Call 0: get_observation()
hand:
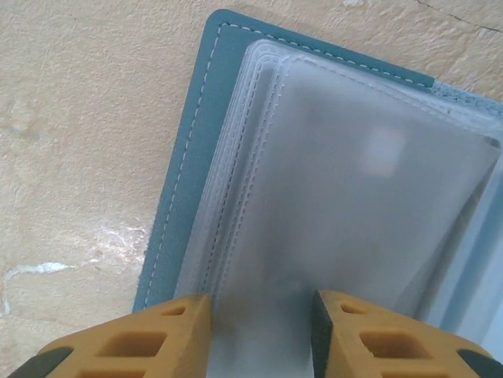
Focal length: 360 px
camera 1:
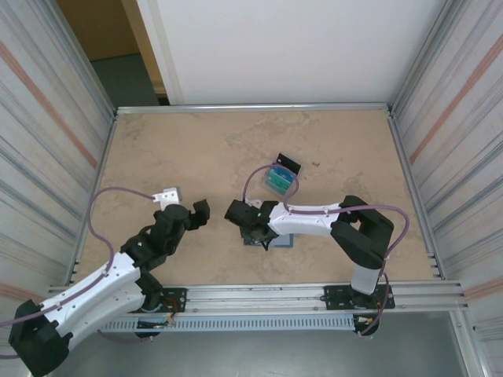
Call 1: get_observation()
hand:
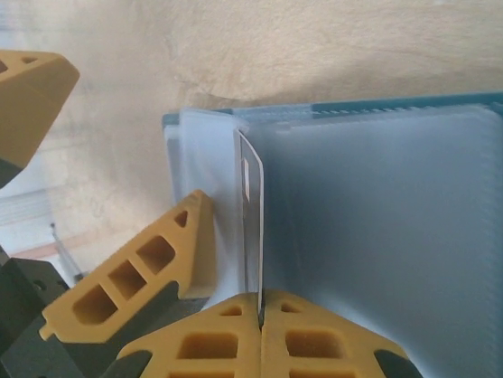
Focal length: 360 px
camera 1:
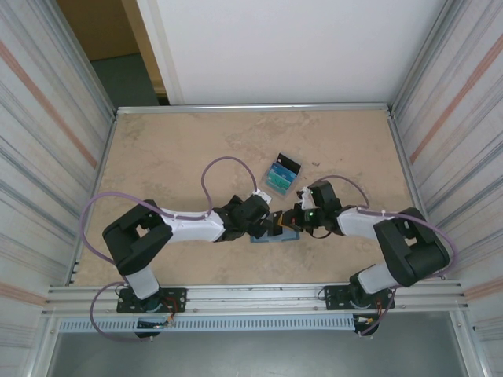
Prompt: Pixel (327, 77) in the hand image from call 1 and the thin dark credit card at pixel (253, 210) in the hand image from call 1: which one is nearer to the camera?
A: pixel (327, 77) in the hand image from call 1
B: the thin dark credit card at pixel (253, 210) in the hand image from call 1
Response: A

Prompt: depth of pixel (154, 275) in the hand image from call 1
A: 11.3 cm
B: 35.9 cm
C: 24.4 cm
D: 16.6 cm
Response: A

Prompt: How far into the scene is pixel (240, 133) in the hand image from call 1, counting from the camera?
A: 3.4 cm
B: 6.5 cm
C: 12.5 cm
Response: C

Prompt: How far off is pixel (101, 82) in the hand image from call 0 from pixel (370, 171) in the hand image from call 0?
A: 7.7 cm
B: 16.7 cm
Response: A

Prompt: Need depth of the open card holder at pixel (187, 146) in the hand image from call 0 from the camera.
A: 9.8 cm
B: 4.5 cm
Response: A

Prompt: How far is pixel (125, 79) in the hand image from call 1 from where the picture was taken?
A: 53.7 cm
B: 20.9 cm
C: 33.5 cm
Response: B

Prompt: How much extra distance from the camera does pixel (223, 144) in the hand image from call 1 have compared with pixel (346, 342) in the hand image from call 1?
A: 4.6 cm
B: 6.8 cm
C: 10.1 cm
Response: B

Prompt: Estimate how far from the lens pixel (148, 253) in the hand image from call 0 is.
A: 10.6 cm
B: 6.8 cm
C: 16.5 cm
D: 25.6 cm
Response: A

